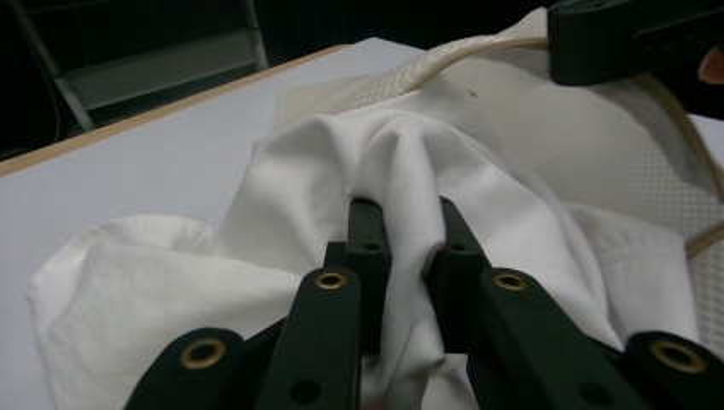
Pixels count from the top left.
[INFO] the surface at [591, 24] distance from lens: 0.133 m
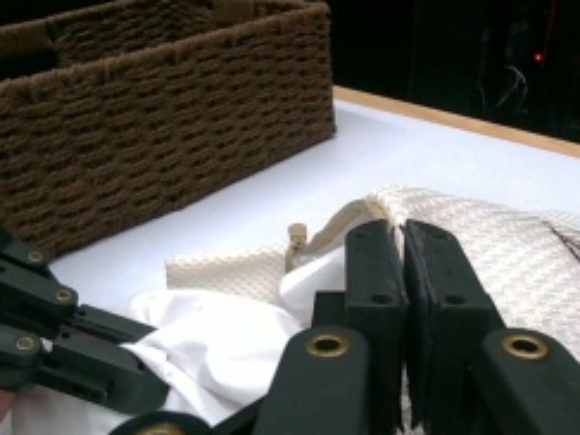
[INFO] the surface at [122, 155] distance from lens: 0.385 m
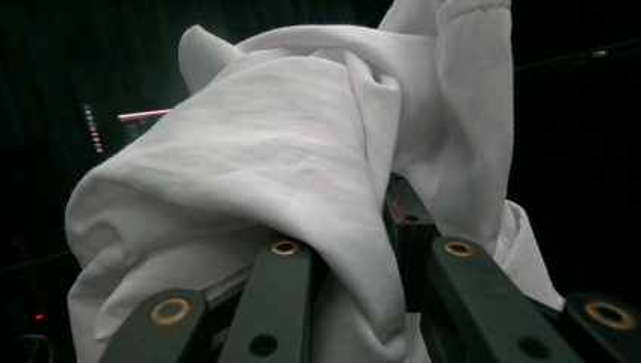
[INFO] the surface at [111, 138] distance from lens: 1.468 m
